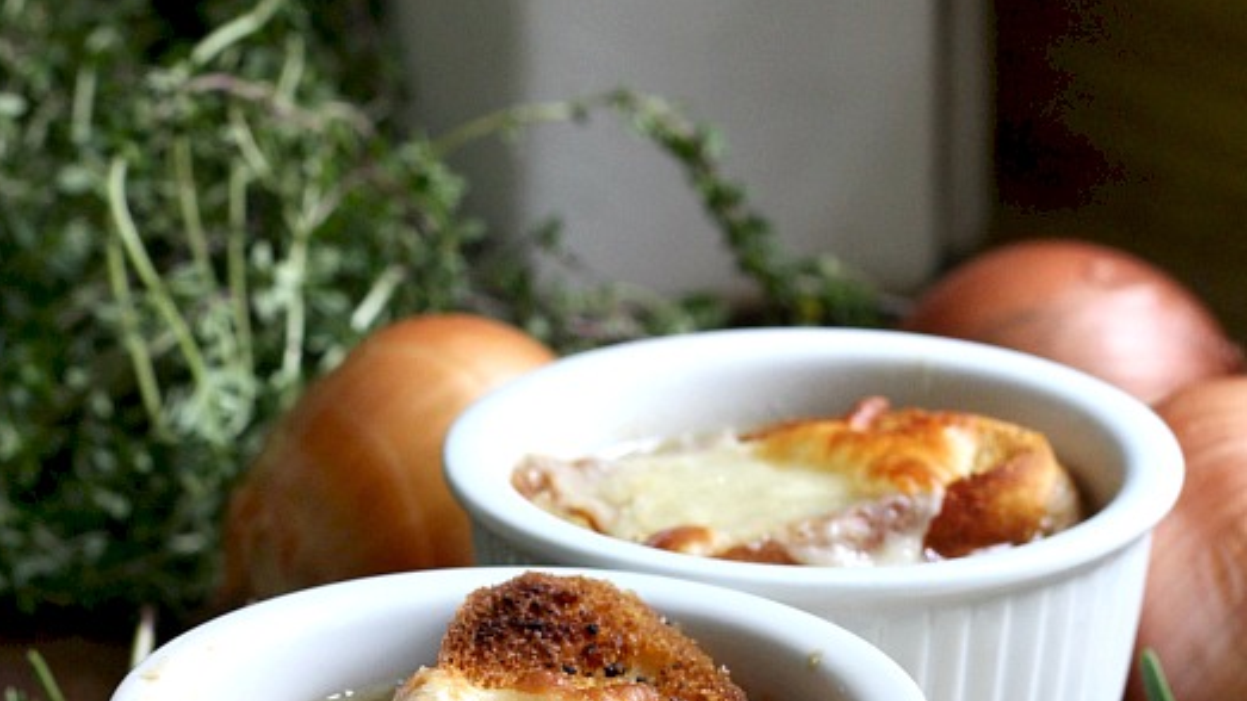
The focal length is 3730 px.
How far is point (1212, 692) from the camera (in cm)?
55.7
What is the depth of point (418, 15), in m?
0.764
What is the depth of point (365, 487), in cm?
59.9
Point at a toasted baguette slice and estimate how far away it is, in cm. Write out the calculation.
Location: (826, 487)
Endpoints: (525, 492), (1074, 482)
Span in pixels = sqrt((1074 - 525)^2 + (492 - 482)^2) = 549 px
Actual span ≈ 7.8 cm
Distance from the camera = focal length * actual span / span in pixels = 3730 * 7.8 / 549 = 53.0 cm
